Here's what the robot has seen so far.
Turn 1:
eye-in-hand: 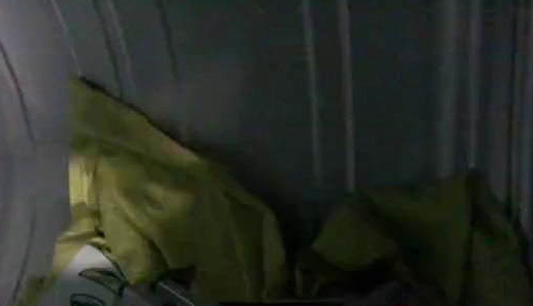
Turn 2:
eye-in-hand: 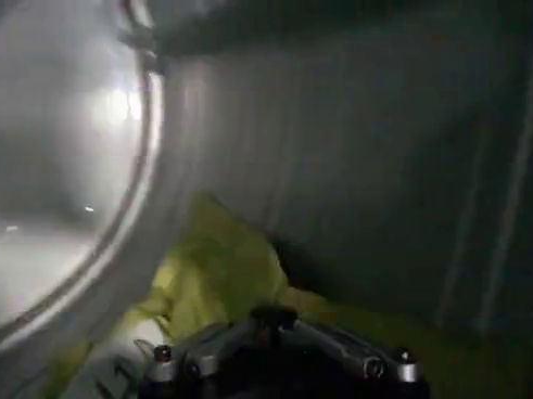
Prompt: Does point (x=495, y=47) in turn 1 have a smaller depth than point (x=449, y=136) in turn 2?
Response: yes

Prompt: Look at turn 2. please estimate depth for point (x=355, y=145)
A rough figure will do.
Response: around 25 cm

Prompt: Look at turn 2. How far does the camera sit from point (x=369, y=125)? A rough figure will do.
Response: around 25 cm

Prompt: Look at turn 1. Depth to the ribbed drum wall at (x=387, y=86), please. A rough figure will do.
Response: around 19 cm

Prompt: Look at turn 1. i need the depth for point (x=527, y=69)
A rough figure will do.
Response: around 18 cm

